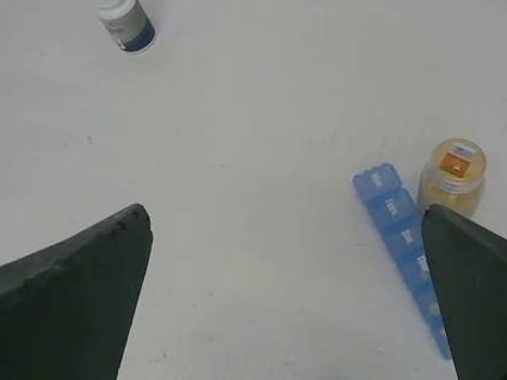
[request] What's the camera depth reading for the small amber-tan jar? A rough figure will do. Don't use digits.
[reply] Three hundred thirty-nine millimetres
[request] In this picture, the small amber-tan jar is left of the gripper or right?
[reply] Right
